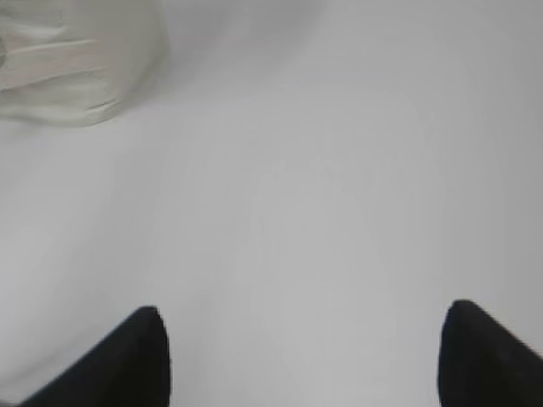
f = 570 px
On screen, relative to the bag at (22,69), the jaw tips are lower.
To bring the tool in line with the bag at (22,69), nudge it left.
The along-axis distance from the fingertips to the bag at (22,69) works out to 322 mm.
